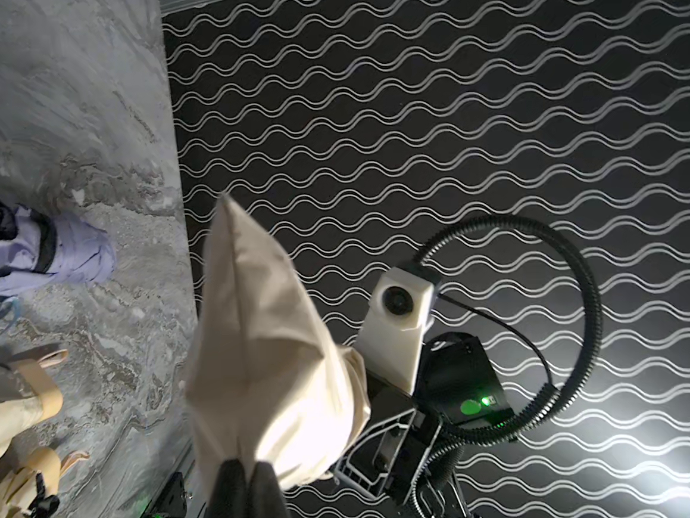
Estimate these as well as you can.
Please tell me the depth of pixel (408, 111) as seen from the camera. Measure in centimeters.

about 71.8 cm

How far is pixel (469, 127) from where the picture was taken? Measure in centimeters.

about 71.8 cm

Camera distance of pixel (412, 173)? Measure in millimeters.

about 726 mm

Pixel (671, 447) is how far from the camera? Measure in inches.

about 29.6 in

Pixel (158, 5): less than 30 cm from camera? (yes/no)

no

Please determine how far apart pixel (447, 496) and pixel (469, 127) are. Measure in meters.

about 0.532 m

